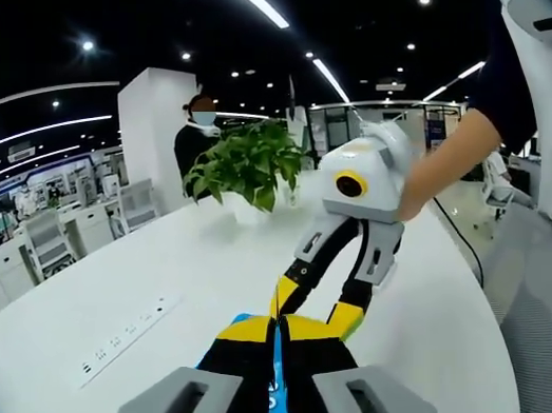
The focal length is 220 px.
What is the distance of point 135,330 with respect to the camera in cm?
29.0

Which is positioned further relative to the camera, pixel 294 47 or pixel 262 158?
pixel 294 47

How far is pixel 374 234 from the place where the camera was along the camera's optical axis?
18.2 centimetres

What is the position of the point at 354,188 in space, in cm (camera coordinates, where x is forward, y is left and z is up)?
(17.2, -6.3, 1.5)

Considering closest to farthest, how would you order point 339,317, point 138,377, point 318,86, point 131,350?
point 339,317 → point 138,377 → point 131,350 → point 318,86

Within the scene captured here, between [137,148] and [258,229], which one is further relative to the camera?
[137,148]

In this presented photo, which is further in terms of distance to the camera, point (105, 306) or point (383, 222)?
point (105, 306)

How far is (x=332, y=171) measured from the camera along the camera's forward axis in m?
0.176

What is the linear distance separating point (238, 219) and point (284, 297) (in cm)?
59.8

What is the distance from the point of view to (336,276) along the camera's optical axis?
403mm

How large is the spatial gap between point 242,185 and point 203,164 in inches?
7.47

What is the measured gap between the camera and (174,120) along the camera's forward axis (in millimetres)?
2930

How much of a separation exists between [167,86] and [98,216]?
2.130m

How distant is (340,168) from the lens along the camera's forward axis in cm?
17.1

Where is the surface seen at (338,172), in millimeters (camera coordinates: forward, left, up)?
(173, -50, 28)

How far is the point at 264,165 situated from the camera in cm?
58.9

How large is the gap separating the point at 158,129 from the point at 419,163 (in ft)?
10.643

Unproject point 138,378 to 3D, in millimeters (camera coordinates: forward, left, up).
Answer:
(192, 191, -236)

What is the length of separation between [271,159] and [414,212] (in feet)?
1.565

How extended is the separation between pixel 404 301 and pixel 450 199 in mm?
3899

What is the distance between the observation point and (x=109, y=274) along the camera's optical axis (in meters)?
0.488

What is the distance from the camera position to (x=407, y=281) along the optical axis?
33.9 centimetres

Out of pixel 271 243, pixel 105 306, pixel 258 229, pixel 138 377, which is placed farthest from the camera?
pixel 258 229
